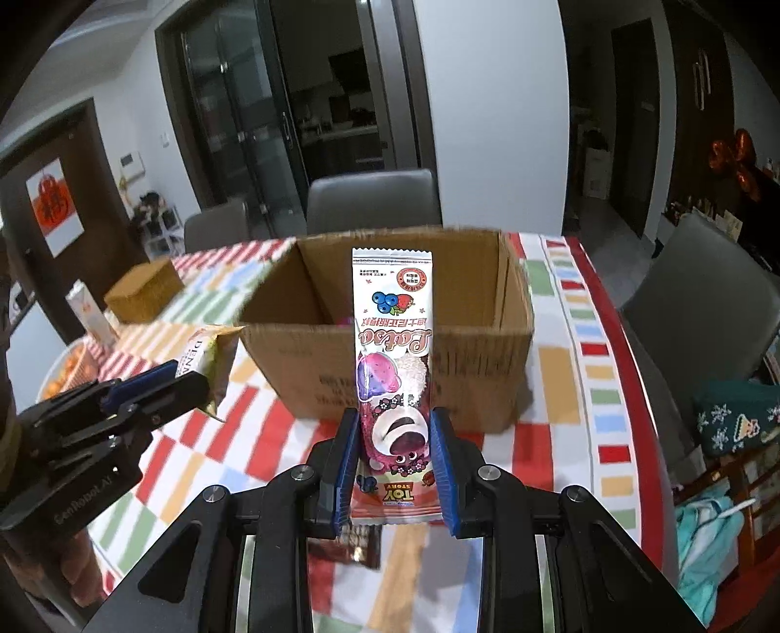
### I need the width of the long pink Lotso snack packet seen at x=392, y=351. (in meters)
0.031

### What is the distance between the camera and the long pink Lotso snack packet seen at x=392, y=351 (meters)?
0.126

